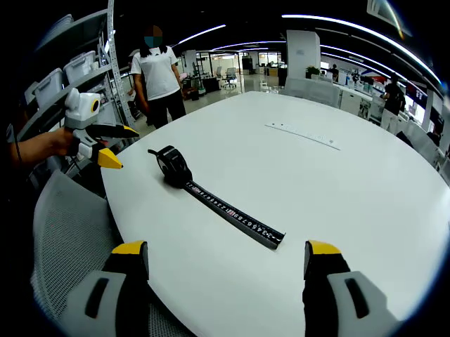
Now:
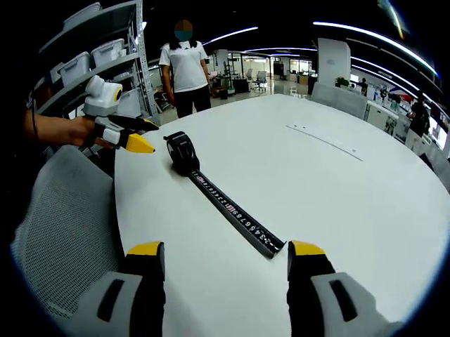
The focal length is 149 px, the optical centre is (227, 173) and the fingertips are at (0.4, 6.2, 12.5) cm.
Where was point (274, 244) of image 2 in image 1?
[276, 237]
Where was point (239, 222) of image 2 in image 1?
[242, 224]
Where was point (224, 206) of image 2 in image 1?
[225, 211]
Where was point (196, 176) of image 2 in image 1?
[191, 187]
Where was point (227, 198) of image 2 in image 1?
[225, 203]
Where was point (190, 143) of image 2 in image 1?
[181, 156]
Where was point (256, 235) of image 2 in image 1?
[259, 232]
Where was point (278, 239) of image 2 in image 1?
[278, 232]
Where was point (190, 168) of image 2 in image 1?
[183, 180]
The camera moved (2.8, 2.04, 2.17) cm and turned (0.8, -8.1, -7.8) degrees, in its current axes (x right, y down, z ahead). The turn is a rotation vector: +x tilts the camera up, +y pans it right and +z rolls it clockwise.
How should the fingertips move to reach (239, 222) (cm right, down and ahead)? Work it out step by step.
Match in image 1: (242, 224)
Lens distortion: small
Without the rotation = (242, 224) rotated by (-0.8, 8.1, 7.8) degrees = (256, 231)
Parallax in x = 256 − 239 = 17 px
Pixels from centre = 256 − 227 = 29 px
Depth = (focal length × move right − pixels from centre × move ahead) / parallax = (149 × 2.8 − 29 × 2.17) / 17 = (417.2 − 62.93) / 17 = 354.27 / 17 = 20.8 cm
Right of the camera ≈ 1.7 cm
Down from the camera ≈ 7.3 cm
Offset = (right, down, depth) − fingertips = (1.7, 7.3, 20.8) − (0.4, 6.2, 12.5) = (1.3, 1.1, 8.3) cm
Is that point where the fingertips would close? no
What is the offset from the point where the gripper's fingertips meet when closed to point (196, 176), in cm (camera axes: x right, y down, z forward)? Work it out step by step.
Match in image 1: (191, 187)
Lens distortion: small
Without the rotation = (191, 187) rotated by (-0.8, 8.1, 7.8) degrees = (211, 185)
Parallax in x = 211 − 196 = 15 px
Pixels from centre = 211 − 227 = -16 px
Depth = (focal length × move right − pixels from centre × move ahead) / parallax = (149 × 2.8 − (-16) × 2.17) / 15 = (417.2 − (-34.72)) / 15 = 451.92 / 15 = 30.1 cm
Right of the camera ≈ -6.4 cm
Down from the camera ≈ 0.7 cm
Offset = (right, down, depth) − fingertips = (-6.4, 0.7, 30.1) − (0.4, 6.2, 12.5) = (-6.8, -5.5, 17.6) cm
Is that point where the fingertips would close? no
